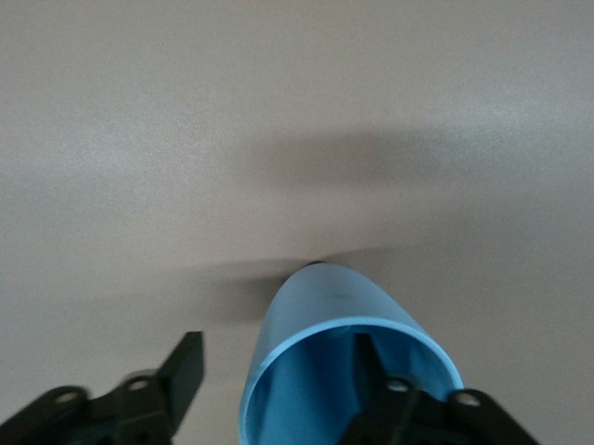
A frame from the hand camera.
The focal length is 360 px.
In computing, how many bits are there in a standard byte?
A standard byte has eight bits.
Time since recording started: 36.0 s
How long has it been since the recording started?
36.0 s
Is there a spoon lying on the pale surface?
No, there is no spoon on the surface.
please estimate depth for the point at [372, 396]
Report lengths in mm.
113 mm or so.
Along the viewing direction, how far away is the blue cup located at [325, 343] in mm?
About 207 mm.
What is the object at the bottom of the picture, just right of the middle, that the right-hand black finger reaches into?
It is a blue cup.
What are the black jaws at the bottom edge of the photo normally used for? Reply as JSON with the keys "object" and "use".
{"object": "black gripper jaws", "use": "gripping and holding things"}
